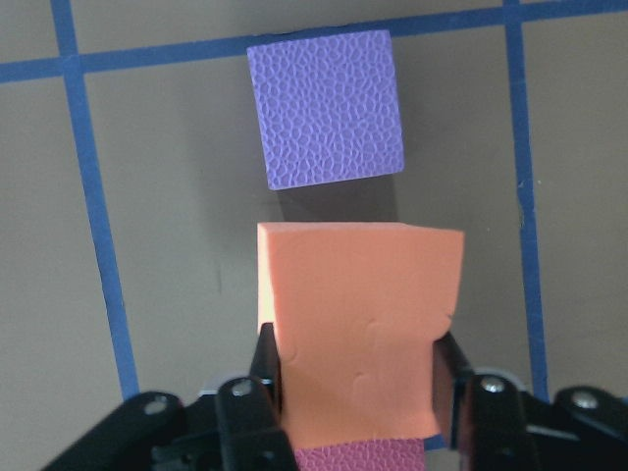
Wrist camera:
1. To crop the purple block located at (326,90) out of the photo while keeping the orange block located at (358,296), which edge should you trim from: bottom or top?
top
2. With y measured upward from the image's bottom edge, is the y of the purple block located at (326,90) greater than the y of the orange block located at (358,296)?
yes
